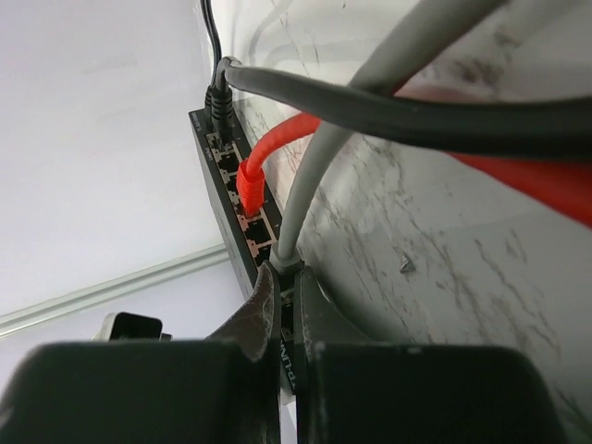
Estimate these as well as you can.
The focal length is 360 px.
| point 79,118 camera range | 26.4cm |
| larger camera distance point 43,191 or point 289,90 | point 43,191 |
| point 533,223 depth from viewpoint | 4.5cm |
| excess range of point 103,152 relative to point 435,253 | 24.2cm |
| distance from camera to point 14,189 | 30.4cm |
